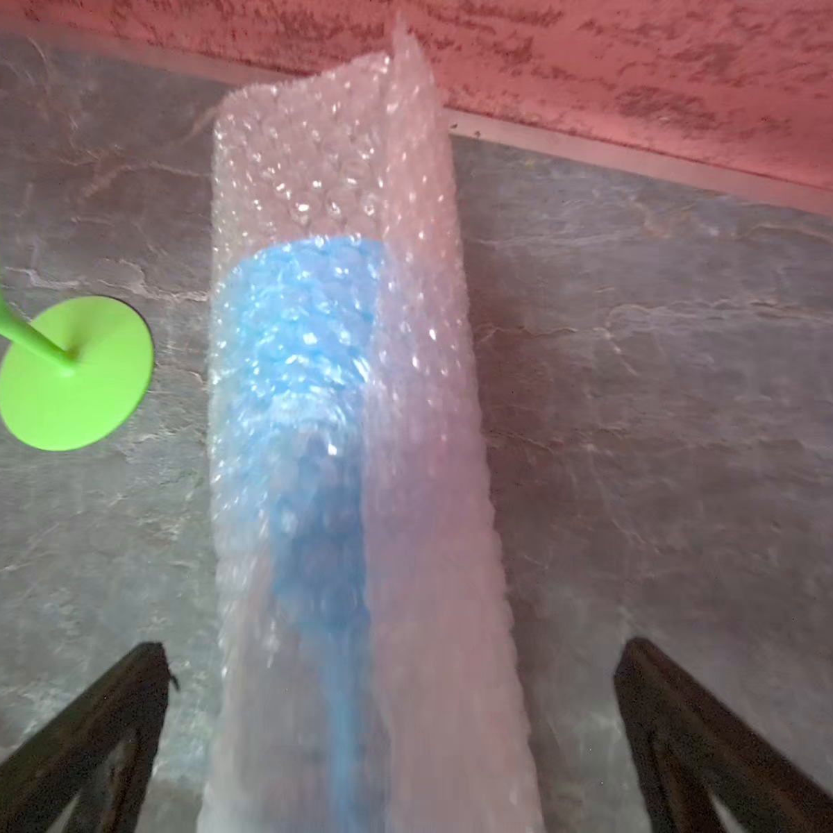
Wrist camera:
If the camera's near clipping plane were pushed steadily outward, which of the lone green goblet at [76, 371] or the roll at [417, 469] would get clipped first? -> the roll
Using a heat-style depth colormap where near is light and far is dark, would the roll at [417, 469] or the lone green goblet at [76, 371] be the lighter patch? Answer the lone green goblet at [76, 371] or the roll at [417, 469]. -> the roll
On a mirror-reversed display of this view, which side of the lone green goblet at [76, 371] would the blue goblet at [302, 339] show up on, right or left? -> left
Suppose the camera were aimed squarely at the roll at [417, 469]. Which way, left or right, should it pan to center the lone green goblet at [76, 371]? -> left
